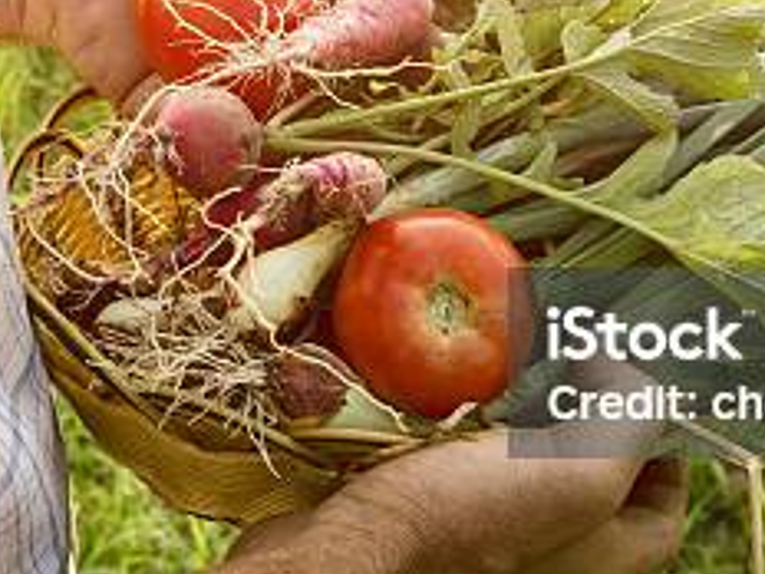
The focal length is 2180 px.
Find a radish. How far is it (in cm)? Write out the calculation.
Location: (305, 199)
Edges: (209, 219), (387, 173)
Span in pixels = sqrt((387 - 209)^2 + (219 - 173)^2) = 184 px
Physical span ≈ 6.3 cm
Depth = focal length * physical span / span in pixels = 2180 * 6.3 / 184 = 74.6 cm
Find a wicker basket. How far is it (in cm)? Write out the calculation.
Location: (176, 437)
Edges: (11, 166), (285, 512)
Span in pixels = sqrt((285 - 11)^2 + (512 - 166)^2) = 441 px
Physical span ≈ 15.2 cm
Depth = focal length * physical span / span in pixels = 2180 * 15.2 / 441 = 75.1 cm
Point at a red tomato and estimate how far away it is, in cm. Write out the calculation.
Location: (427, 308)
Edges: (427, 209), (430, 417)
Span in pixels = sqrt((430 - 427)^2 + (417 - 209)^2) = 208 px
Physical span ≈ 6.9 cm
Depth = focal length * physical span / span in pixels = 2180 * 6.9 / 208 = 72.3 cm
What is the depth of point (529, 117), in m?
0.798
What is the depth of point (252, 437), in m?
0.724
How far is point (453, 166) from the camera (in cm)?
78.0
